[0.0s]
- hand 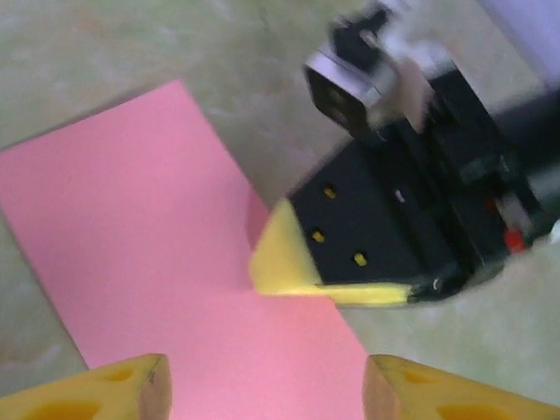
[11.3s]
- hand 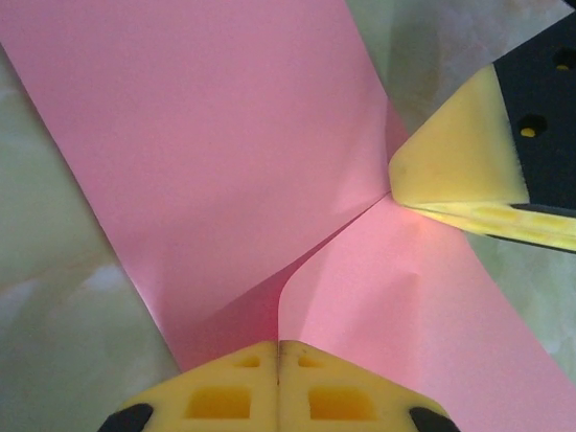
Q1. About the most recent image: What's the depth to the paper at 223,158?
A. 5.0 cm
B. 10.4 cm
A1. B

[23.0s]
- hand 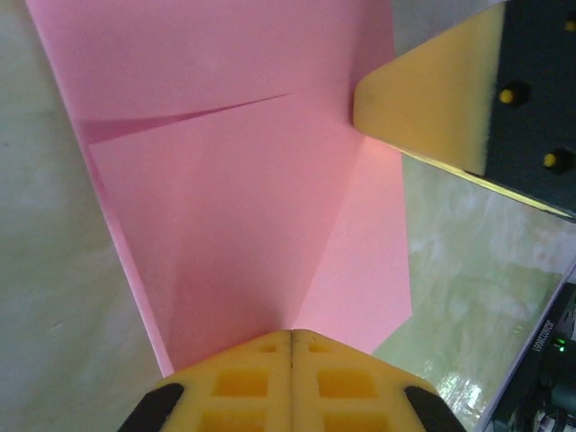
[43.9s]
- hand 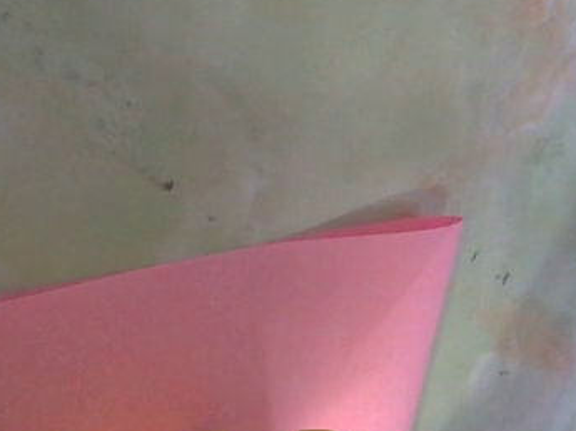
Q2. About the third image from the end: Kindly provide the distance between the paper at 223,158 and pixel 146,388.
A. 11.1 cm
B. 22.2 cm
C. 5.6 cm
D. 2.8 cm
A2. C

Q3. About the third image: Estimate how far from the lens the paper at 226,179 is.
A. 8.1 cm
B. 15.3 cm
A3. A

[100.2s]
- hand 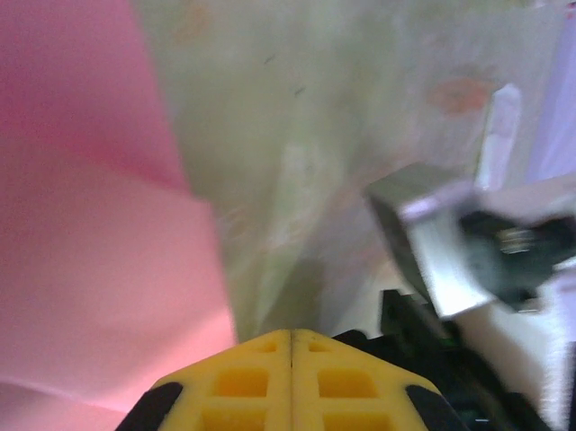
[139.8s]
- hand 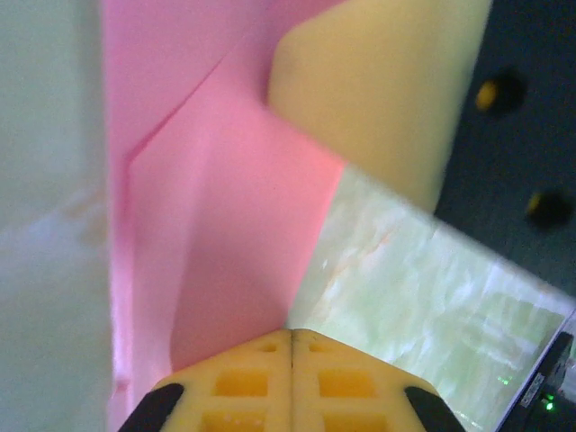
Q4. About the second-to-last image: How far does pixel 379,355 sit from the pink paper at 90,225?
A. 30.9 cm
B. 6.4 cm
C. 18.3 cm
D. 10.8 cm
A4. D

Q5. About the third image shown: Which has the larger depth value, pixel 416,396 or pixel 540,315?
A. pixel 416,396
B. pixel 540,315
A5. B

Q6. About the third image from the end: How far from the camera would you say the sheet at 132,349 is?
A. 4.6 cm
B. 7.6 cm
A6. B

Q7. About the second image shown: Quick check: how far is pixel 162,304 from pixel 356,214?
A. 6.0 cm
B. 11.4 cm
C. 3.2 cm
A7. A

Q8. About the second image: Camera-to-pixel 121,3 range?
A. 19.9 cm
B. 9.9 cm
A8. B

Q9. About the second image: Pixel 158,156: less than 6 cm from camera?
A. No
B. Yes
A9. A

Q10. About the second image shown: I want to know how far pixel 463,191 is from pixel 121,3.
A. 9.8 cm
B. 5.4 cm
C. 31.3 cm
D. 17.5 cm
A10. A

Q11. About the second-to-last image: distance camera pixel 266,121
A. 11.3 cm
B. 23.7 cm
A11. A

